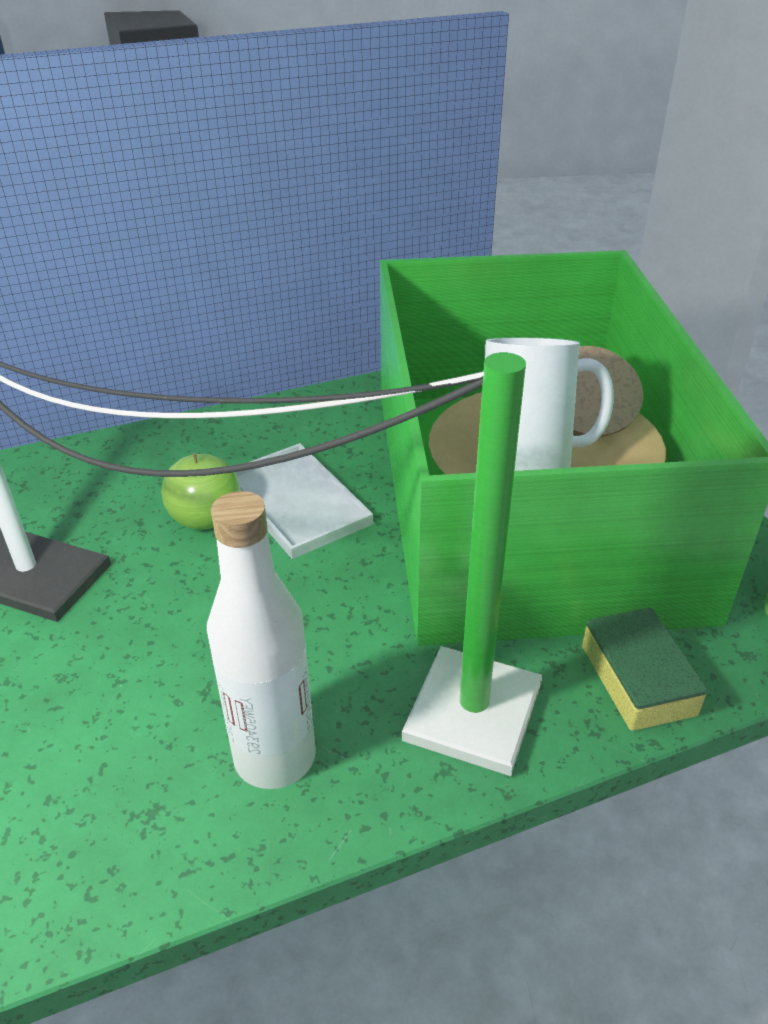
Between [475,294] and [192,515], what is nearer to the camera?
[192,515]

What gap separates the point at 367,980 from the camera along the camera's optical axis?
1.084 metres

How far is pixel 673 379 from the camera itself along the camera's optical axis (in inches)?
31.04

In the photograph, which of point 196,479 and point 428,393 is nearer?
point 196,479

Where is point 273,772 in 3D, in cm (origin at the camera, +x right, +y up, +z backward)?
(-7.6, -18.0, -59.7)

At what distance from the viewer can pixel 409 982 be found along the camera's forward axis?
1.082 meters

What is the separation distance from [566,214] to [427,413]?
2.393 m

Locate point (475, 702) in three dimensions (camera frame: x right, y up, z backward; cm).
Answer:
(6.7, -13.9, -63.2)

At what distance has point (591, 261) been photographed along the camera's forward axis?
2.982ft

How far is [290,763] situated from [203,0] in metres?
3.053

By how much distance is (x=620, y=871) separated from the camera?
3.909ft

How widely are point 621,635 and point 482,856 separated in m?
0.661

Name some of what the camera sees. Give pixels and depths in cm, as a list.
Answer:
- bottle (258, 651): 52.0 cm

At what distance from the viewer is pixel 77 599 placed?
2.464 feet

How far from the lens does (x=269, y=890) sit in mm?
552

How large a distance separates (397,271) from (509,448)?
1.526ft

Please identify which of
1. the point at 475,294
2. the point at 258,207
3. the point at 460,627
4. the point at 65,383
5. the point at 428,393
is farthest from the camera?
the point at 258,207

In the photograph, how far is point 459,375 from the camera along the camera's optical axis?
0.984 meters
